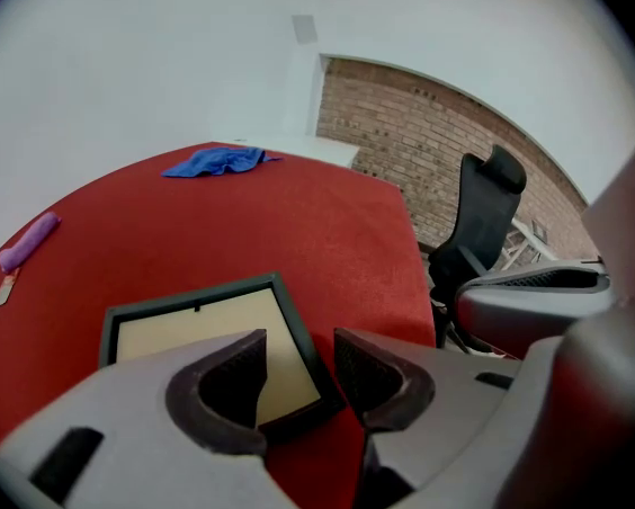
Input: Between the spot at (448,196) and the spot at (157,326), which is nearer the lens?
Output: It looks like the spot at (157,326) is nearer.
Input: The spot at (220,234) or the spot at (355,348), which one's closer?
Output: The spot at (355,348) is closer to the camera.
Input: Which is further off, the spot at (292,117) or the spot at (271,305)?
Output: The spot at (292,117) is the more distant one.
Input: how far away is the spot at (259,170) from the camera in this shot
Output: Close to 0.366 meters.
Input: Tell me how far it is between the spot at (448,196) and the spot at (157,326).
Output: That's roughly 1.887 meters.
